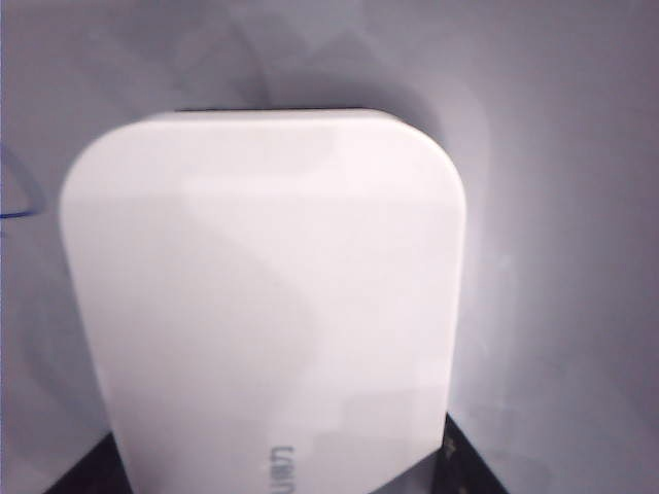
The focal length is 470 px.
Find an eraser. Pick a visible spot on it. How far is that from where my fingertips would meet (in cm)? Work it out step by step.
Where the fingertips would meet: at (291, 427), depth ≈ 9.6 cm
Eraser: at (269, 309), depth ≈ 7.7 cm
Forward = object depth − fingertip depth = 7.7 − 9.6 = -1.9 cm
Right of the fingertips ≈ -0.2 cm
Down from the fingertips ≈ -2.7 cm
Distance = √(forward² + right² + down²) = √((-1.9)² + (-0.2)² + (-2.7)²) = 3.3 cm
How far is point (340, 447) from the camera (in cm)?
8.8
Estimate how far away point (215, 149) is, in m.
0.068
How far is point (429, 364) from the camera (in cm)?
8.3
